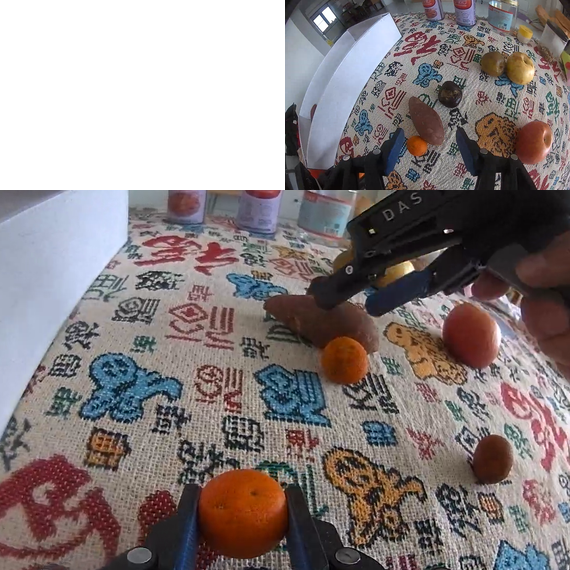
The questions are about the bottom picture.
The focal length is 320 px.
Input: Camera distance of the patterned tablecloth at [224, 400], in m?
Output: I'd say 0.18 m.
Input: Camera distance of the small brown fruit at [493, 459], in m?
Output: I'd say 0.15 m.
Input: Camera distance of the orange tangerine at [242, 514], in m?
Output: I'd say 0.10 m.
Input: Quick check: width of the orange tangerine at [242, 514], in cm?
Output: Probably around 3 cm.
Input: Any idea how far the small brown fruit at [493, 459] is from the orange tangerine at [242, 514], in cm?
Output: Just about 16 cm.
